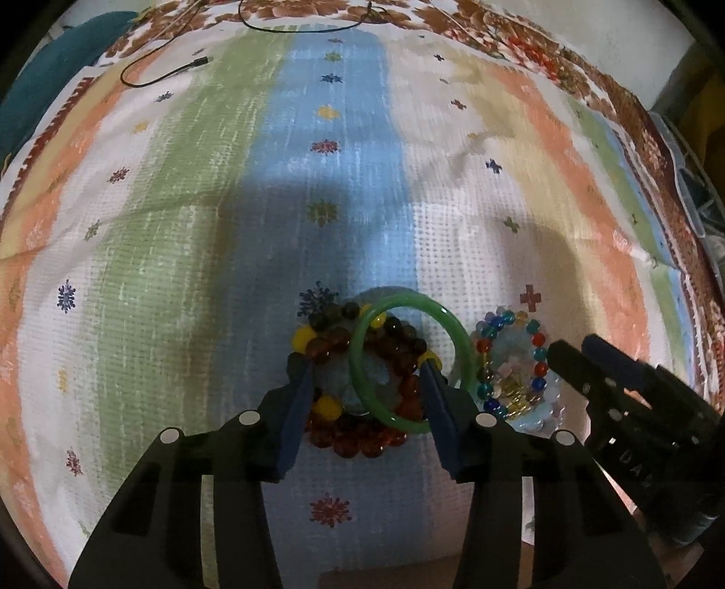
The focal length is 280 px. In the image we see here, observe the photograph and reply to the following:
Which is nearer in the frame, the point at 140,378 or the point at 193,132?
the point at 140,378

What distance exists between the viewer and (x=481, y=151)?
206 millimetres

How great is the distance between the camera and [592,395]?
9.4cm

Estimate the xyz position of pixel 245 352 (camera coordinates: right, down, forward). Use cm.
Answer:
(-6.3, 2.8, 13.4)

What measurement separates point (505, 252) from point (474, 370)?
8.9cm

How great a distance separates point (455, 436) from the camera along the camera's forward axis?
7.2 centimetres

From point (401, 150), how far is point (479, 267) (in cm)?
10.7

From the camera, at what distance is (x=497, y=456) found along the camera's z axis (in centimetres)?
5.9

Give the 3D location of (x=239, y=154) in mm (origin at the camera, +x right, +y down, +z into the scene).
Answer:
(-93, -105, 169)

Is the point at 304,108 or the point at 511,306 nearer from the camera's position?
the point at 511,306

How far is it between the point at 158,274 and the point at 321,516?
165mm

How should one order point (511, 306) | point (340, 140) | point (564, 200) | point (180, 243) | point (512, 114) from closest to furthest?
point (180, 243)
point (511, 306)
point (340, 140)
point (564, 200)
point (512, 114)

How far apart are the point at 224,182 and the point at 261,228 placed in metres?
0.050

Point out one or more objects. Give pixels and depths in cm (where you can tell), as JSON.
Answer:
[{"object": "brown bead bracelet", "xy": [363, 446]}, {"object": "black cable", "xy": [168, 75]}, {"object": "teal cloth", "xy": [50, 59]}, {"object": "striped woven cloth", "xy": [181, 227], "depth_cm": 14.4}, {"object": "green bangle", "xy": [463, 338]}]

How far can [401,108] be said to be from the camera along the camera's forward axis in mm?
214

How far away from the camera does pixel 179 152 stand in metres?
0.162

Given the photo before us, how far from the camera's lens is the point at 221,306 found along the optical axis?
0.138 meters

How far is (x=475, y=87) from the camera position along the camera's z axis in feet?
0.850
